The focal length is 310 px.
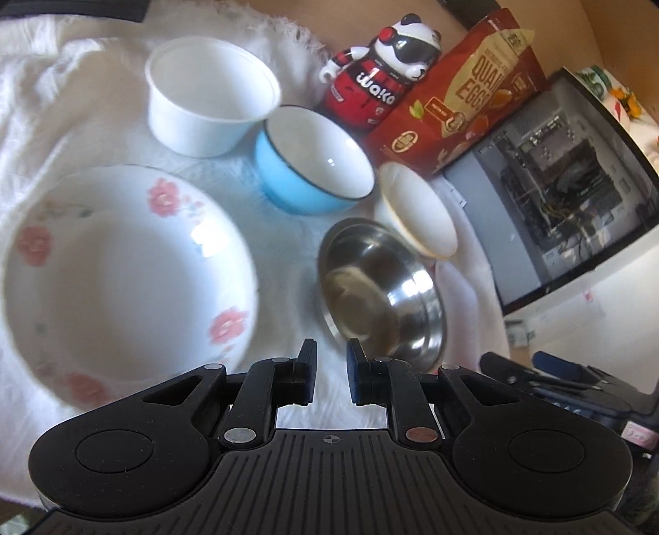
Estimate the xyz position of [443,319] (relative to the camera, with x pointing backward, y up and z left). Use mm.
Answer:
(-325, -54, -127)

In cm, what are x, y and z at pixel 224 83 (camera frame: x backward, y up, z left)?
(-29.8, 22.2, 12.5)

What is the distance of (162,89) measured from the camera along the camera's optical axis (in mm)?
248

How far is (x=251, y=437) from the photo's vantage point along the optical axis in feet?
0.192

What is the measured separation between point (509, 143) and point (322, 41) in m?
0.412

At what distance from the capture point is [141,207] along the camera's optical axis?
207 millimetres

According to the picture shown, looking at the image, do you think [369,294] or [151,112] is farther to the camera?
[369,294]

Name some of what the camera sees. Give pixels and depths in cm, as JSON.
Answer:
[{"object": "cream bowl", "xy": [420, 218], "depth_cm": 44.1}, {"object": "blue bowl", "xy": [313, 161], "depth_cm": 35.8}, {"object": "floral plate", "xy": [124, 268], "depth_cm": 19.2}, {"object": "steel bowl", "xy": [379, 288], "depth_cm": 34.7}, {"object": "white tub", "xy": [210, 103], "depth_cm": 30.8}]

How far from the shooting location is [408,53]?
12.81 inches

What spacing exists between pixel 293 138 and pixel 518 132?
472 millimetres

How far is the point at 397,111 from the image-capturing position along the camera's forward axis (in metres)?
0.426

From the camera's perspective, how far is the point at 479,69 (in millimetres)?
338

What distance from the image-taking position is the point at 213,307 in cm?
21.9

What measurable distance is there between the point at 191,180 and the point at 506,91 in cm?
53.1

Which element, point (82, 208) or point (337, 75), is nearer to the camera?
point (82, 208)

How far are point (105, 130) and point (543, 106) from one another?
70.5 centimetres

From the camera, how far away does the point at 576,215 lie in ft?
1.310

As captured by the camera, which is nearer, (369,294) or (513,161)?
(369,294)
